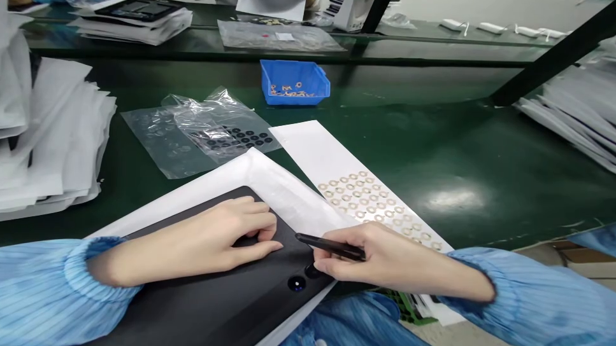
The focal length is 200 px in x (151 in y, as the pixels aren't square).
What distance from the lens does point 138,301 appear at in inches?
4.99

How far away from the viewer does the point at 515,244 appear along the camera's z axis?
0.29 metres

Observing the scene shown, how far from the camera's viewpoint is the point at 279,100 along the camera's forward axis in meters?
0.41

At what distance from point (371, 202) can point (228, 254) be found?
20.9cm

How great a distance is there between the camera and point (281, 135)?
0.34 meters

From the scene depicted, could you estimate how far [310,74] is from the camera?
1.503 ft

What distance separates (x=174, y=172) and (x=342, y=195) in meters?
0.23

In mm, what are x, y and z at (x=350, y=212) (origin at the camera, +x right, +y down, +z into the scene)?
(54, 69, 266)

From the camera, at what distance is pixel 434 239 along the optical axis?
0.877 ft

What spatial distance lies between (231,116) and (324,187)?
23.7 centimetres

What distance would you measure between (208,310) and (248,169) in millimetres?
179

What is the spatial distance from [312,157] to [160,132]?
0.25 meters

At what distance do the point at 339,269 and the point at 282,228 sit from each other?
0.237 feet

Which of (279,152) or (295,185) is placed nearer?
(295,185)

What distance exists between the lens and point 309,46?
2.372ft

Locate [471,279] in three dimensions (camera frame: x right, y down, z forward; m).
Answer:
(0.108, 0.096, 0.146)

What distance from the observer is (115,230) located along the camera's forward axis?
0.16 m

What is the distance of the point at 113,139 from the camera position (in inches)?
10.18

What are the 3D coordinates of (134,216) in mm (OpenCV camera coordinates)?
(-176, 59, 175)
